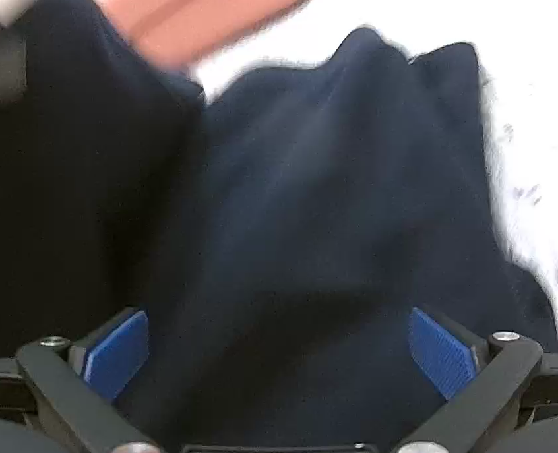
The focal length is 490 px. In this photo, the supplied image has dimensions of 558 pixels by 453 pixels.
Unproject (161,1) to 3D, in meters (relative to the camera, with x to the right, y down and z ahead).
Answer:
(-0.173, -0.325, 0.645)

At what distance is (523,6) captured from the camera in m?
0.309

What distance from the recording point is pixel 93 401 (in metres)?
0.069

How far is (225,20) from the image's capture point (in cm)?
64.1

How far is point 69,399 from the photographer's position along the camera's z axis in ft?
0.224

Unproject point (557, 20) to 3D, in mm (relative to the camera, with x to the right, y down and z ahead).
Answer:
(193, -139, 276)

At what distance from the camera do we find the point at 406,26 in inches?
15.22

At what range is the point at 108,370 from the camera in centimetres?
10.1

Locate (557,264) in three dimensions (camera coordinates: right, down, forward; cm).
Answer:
(12.0, 1.8, 18.6)

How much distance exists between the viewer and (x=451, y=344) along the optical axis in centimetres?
10.4

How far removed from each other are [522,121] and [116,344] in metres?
0.238

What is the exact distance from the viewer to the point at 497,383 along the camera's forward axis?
2.91 inches

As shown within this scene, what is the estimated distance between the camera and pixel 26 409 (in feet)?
0.260
